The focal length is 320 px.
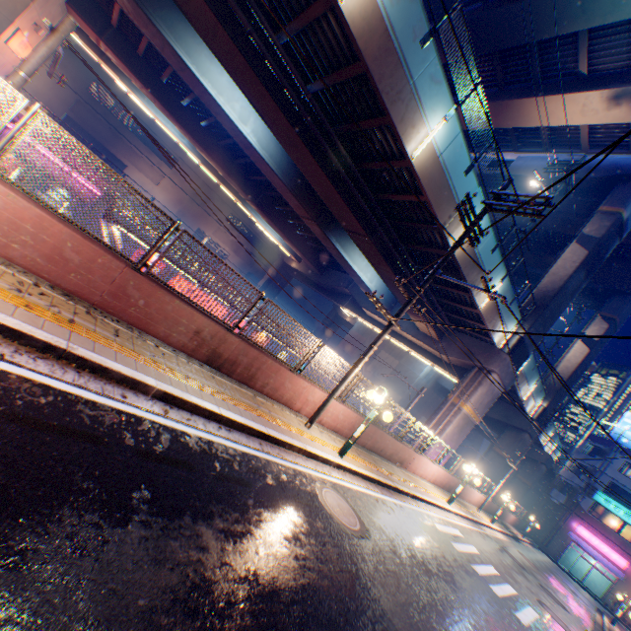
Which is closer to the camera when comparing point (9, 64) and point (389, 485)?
point (389, 485)

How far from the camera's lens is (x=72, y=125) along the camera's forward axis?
3778 centimetres

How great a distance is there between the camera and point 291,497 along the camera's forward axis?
225 inches

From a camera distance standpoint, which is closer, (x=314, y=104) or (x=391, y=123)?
(x=391, y=123)

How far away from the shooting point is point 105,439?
3732 millimetres

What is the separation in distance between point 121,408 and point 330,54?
11716mm

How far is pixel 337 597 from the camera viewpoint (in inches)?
169

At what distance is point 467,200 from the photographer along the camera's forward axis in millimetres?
9641

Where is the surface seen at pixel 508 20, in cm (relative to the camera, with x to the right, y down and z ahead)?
(1099, -1683, 1798)

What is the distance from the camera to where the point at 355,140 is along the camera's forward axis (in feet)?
42.4

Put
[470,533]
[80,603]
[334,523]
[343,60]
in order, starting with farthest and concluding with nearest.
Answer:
[470,533] → [343,60] → [334,523] → [80,603]

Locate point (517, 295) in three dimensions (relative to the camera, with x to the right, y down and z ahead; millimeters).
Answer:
(12232, -1226, 19141)

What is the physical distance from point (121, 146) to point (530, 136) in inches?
1743

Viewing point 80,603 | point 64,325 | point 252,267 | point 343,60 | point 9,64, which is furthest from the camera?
point 252,267

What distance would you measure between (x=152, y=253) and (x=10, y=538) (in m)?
5.01

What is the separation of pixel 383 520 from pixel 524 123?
2682cm

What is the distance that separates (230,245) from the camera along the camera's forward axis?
51.3 metres

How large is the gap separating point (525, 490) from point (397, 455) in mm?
35899

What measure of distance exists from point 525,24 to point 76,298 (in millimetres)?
25535

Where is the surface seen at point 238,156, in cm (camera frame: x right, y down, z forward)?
(-642, -1320, 2616)

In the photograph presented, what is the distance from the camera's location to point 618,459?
3784 cm

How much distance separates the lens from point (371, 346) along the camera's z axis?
964 cm
